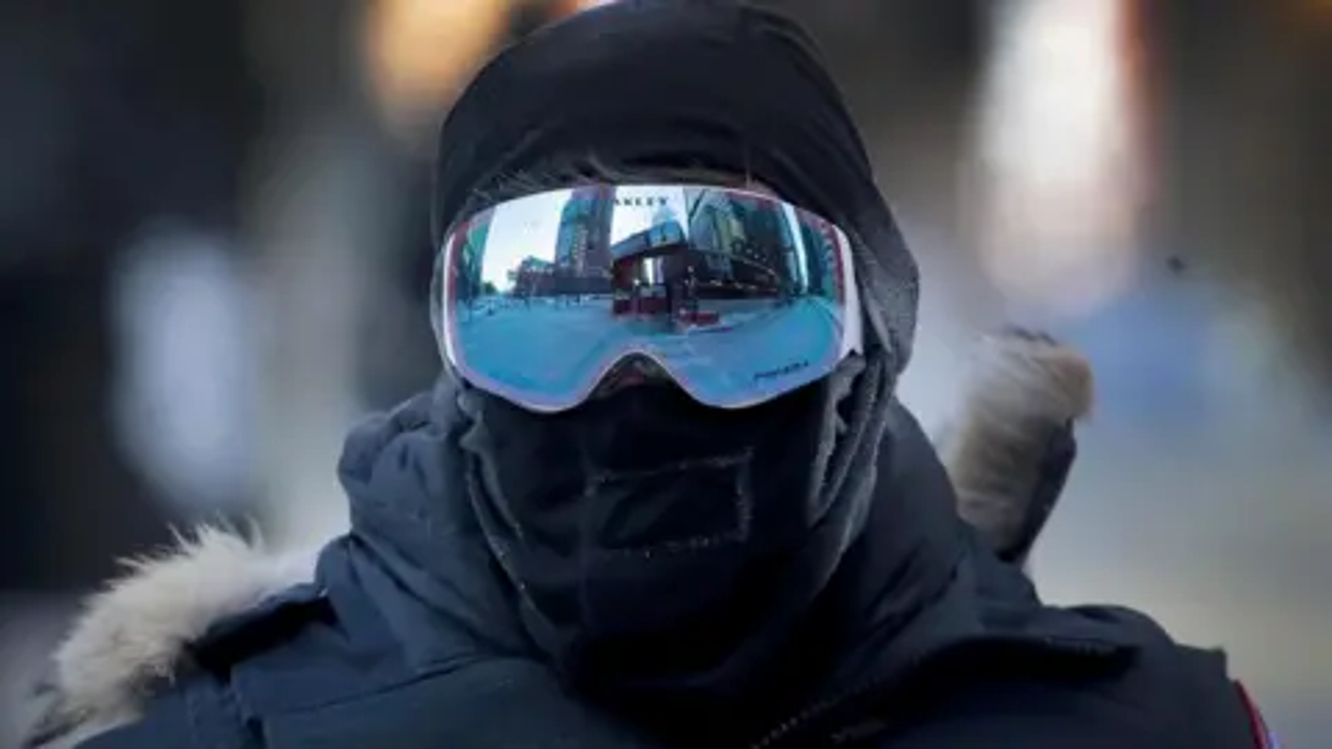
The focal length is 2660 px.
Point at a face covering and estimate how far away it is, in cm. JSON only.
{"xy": [672, 522], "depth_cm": 112.2}
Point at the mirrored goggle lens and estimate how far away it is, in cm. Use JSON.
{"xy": [647, 292], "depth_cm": 113.8}
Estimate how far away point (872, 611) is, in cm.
118.0
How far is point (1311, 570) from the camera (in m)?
1.650
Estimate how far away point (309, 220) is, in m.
1.692
